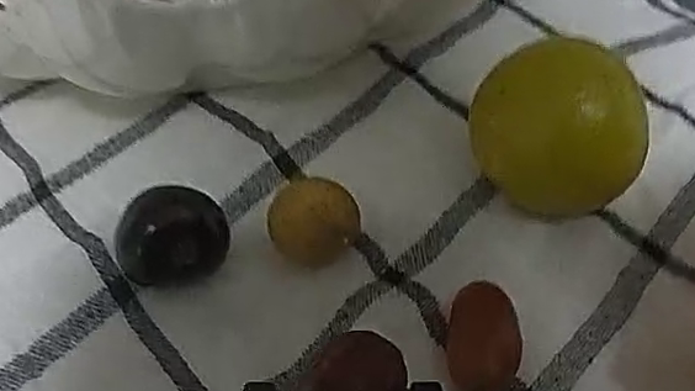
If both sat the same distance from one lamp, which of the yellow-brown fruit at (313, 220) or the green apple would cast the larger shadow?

the green apple

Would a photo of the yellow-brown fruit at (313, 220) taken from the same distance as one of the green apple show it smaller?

yes

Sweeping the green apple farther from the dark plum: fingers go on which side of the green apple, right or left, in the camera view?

left

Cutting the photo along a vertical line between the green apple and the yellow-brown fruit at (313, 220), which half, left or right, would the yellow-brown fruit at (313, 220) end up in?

left

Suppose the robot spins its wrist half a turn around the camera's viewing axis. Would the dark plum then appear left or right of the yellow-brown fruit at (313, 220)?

right

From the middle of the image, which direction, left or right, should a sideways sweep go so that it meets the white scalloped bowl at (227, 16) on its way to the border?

left

